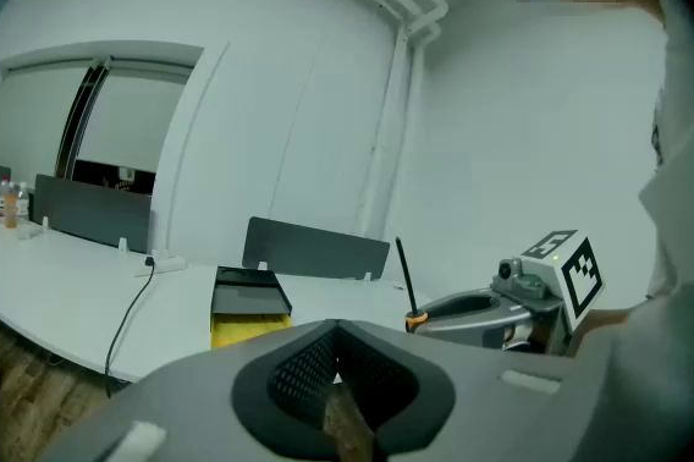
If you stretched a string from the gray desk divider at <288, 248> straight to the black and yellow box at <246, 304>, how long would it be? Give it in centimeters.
~42.5 cm
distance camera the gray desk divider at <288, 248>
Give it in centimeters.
It's 84.6 cm away.
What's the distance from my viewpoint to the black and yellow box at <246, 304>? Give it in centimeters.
Depth: 43.4 cm.
